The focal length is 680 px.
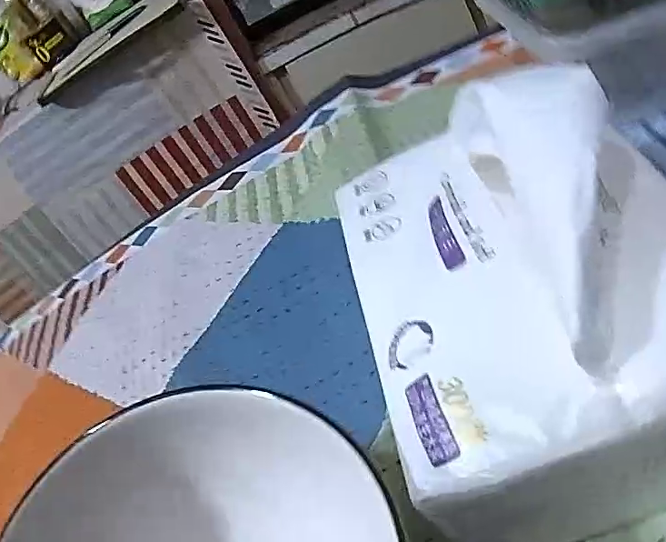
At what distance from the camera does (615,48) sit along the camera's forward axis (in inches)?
9.49

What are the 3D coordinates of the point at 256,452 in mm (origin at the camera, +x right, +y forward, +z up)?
(-18, 154, -42)

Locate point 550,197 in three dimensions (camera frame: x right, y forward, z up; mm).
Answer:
(48, 148, 18)

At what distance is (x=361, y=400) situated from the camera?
234mm

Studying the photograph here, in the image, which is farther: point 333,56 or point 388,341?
point 333,56

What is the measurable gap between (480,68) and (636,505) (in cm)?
28.7

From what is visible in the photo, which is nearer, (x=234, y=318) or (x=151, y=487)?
(x=151, y=487)

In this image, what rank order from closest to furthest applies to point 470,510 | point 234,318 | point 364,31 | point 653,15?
1. point 470,510
2. point 653,15
3. point 234,318
4. point 364,31

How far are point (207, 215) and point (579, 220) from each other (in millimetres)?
290

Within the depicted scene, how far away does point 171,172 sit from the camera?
3.808 ft

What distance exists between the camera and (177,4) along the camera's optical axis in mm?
994

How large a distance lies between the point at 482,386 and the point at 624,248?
0.149 ft

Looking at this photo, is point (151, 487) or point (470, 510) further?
point (151, 487)

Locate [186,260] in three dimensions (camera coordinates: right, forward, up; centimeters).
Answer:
(-8.1, 37.4, 0.8)

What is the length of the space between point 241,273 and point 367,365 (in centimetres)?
11.2

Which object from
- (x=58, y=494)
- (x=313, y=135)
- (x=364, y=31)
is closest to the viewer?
(x=58, y=494)

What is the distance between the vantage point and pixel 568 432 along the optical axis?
0.135 meters

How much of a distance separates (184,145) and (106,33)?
274 millimetres

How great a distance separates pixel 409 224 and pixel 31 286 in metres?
1.197

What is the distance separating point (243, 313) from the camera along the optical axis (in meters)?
0.312

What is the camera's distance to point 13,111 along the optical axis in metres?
1.192

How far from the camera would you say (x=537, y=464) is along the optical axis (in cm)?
13.6

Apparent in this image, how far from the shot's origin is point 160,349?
32.7 centimetres
